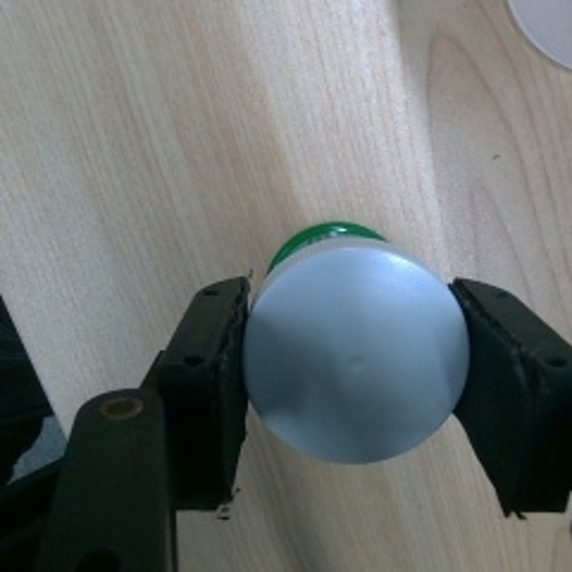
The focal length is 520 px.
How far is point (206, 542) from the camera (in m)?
0.16
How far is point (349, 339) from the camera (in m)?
0.08
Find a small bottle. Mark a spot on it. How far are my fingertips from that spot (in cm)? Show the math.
Where the fingertips would meet: at (345, 315), depth: about 11.2 cm
Small bottle: at (353, 356), depth: about 8.4 cm
Forward = object depth - fingertip depth = 8.4 - 11.2 = -2.8 cm
Right of the fingertips: about -0.1 cm
Down from the fingertips: about 0.5 cm
Straight-line distance = sqrt(forward^2 + right^2 + down^2) = sqrt((-2.8)^2 + (-0.1)^2 + 0.5^2) = 2.8 cm
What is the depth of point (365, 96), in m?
0.13
